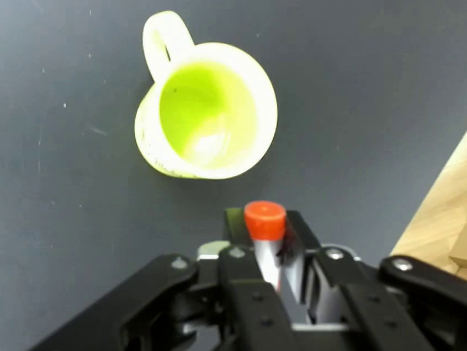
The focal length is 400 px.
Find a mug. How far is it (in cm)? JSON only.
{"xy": [208, 110], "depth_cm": 34.0}
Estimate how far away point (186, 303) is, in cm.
11.8
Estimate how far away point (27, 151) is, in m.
0.322
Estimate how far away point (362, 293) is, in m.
0.100
